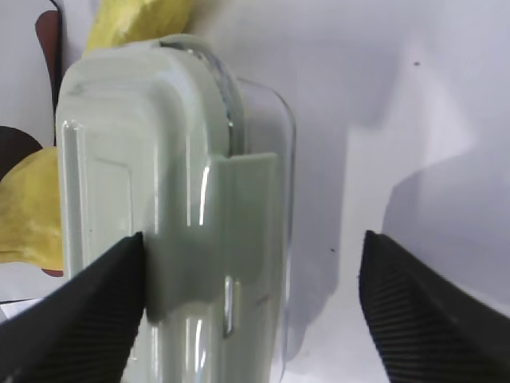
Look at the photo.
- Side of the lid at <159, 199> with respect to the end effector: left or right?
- In the photo, the lid at <159, 199> is found to the left of the gripper.
